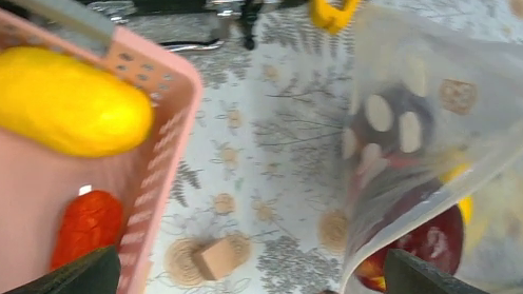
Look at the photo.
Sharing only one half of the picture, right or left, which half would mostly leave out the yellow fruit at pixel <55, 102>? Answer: right
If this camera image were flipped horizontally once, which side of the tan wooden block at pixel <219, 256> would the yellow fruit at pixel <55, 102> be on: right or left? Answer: right
